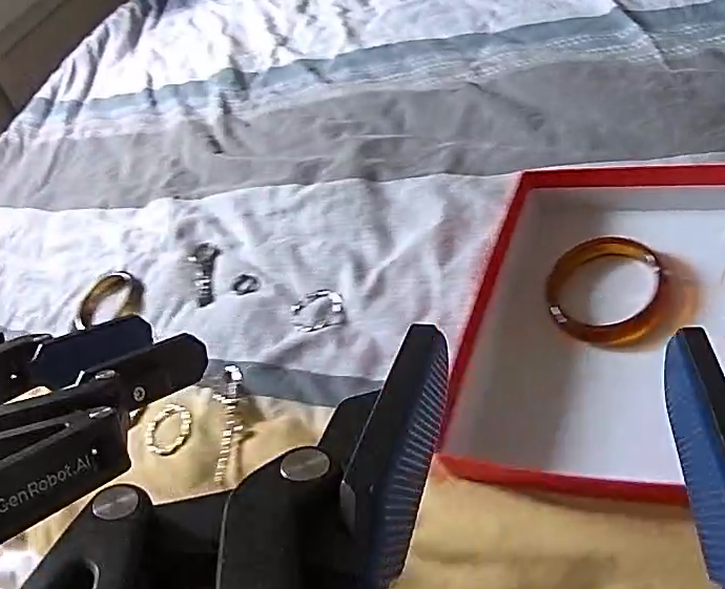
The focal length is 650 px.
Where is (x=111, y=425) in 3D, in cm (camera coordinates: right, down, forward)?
(-7.5, 4.0, 17.8)

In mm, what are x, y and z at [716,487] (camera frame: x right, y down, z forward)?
(42, 26, 70)

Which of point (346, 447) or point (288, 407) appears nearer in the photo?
point (346, 447)

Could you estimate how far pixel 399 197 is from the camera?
50.8 cm

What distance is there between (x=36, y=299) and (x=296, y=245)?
33.9cm

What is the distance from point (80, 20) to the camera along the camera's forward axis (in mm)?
1817

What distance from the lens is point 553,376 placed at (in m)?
0.356

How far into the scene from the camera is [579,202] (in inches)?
16.12

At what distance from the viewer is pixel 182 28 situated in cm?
108.1

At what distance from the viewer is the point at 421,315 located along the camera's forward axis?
0.427 meters

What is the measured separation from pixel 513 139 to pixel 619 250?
165 mm

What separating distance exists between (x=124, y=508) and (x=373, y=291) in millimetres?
383

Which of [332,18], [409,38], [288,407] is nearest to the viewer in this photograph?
[288,407]

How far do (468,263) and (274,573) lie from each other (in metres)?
0.381

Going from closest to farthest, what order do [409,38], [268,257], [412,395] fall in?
[412,395] → [268,257] → [409,38]

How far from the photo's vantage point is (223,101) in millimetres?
778

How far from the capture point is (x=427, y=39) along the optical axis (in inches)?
27.18

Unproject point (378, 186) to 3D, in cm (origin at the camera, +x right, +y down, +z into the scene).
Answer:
(1.3, -8.7, 52.5)

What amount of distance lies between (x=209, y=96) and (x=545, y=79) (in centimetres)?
46.4

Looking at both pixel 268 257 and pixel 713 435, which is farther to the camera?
pixel 268 257

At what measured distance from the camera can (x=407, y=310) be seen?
0.436 m

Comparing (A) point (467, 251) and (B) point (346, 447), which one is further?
(A) point (467, 251)

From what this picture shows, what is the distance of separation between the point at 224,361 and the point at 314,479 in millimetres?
404
